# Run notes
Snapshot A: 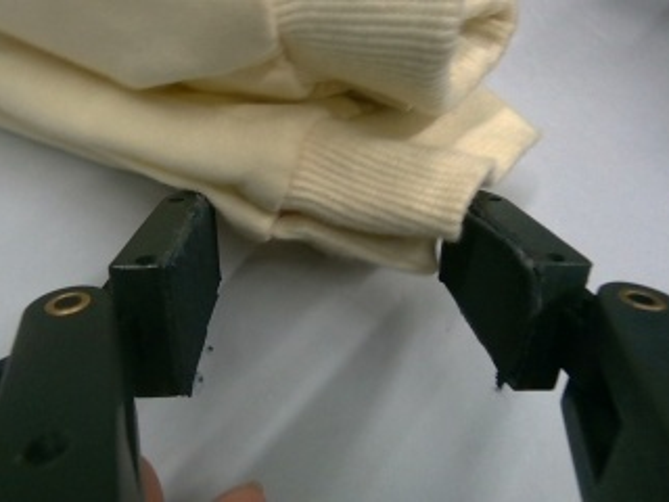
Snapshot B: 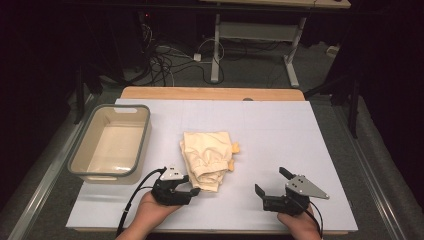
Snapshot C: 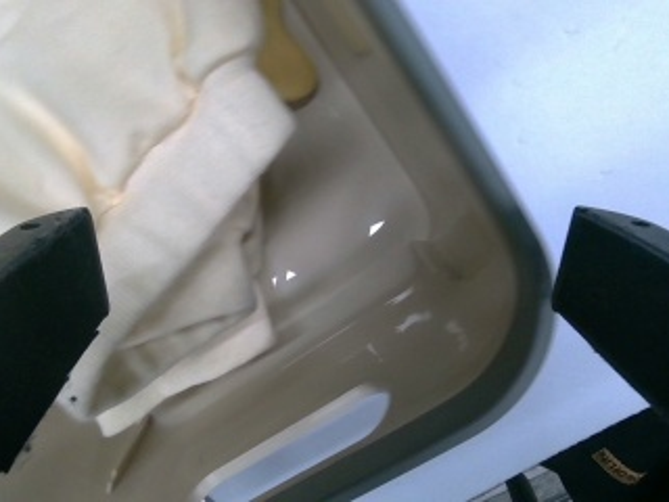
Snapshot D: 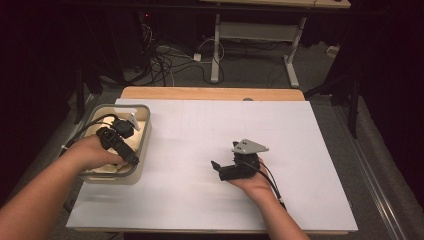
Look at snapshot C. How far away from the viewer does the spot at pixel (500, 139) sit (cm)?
18.0
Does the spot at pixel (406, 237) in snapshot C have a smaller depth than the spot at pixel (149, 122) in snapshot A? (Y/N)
N
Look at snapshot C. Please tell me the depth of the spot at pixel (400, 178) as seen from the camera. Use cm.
18.0
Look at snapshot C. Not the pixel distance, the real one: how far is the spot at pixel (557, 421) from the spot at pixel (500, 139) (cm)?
13.7
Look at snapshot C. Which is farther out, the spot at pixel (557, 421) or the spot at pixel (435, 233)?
spot at pixel (557, 421)
